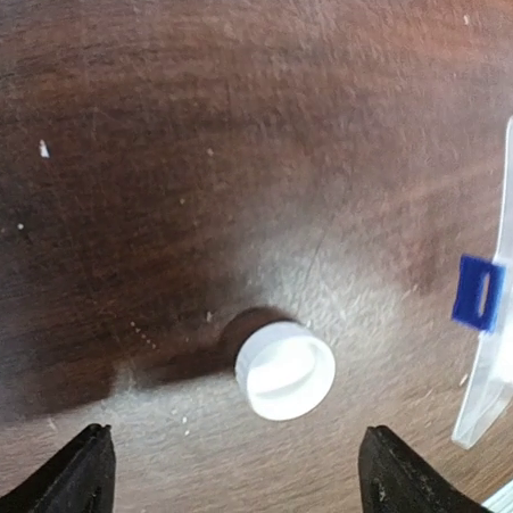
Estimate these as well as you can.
(1) Asked to hand over the left-hand one of the two as seen in the picture, which would you give, the white cap @ x=286, y=365 or the blue latch?
A: the blue latch B: the white cap
Solution: B: the white cap
(2) Reading the objects left to right like words in a sentence, does the white cap @ x=286, y=365 come before or after the blue latch?
A: before B: after
Solution: A: before
